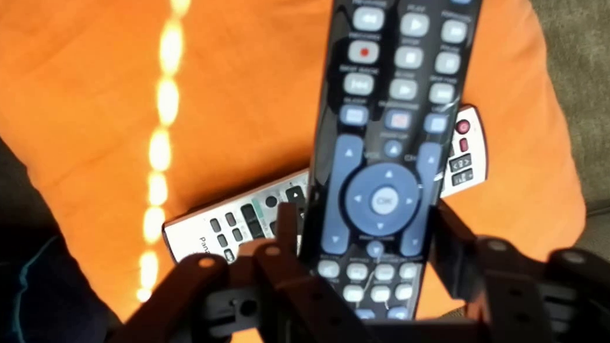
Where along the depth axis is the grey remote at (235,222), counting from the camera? 23.8 centimetres
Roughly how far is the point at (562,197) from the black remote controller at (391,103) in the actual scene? 23.8 centimetres
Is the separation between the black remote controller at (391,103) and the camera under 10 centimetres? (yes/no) no
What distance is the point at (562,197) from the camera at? 31.4 centimetres
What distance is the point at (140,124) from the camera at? 23.5 centimetres
